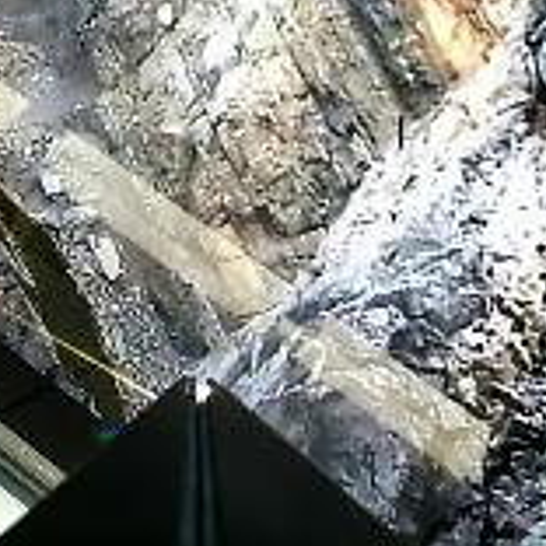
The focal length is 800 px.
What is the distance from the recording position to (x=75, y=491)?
10.8 cm

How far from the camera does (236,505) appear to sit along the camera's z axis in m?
0.11

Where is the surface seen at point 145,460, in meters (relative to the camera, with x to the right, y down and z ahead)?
(-0.019, 0.029, 0.120)

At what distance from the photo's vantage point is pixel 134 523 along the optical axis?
0.331 ft

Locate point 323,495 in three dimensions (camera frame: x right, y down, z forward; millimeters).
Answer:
(7, 31, 113)

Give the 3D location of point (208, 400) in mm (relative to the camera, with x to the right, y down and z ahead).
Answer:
(-12, 24, 148)

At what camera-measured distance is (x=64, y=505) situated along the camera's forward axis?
10.4 centimetres

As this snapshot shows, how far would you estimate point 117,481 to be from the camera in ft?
0.37

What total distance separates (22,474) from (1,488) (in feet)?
0.06

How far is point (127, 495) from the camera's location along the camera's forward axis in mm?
108

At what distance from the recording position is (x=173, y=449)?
0.409ft

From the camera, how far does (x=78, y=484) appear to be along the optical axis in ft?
0.36

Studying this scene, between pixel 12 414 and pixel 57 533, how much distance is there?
12.59 inches

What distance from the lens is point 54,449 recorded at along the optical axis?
393 mm
